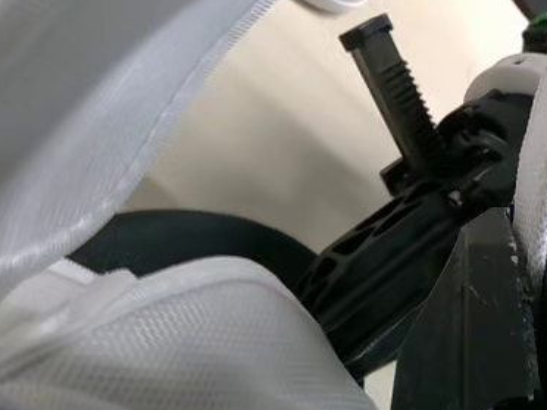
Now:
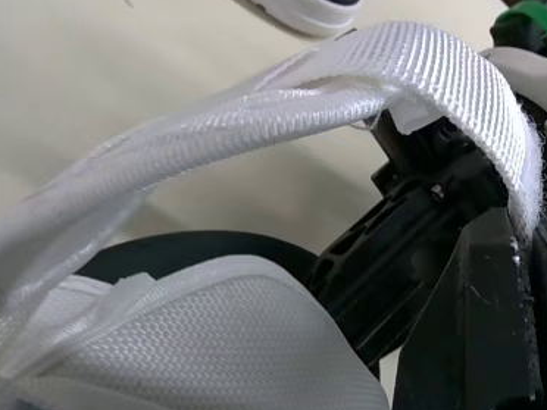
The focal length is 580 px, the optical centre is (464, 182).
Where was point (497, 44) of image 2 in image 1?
[528, 50]
